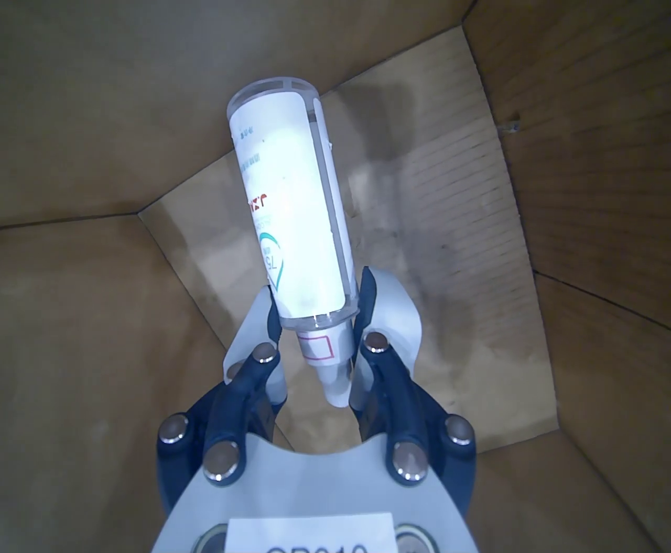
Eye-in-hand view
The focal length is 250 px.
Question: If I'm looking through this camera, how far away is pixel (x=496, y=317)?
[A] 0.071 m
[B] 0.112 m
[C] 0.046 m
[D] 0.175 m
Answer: [D]

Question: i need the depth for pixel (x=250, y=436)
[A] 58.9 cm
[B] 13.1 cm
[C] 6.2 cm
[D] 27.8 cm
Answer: [C]

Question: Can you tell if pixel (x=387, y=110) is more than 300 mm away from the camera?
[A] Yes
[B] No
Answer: [B]

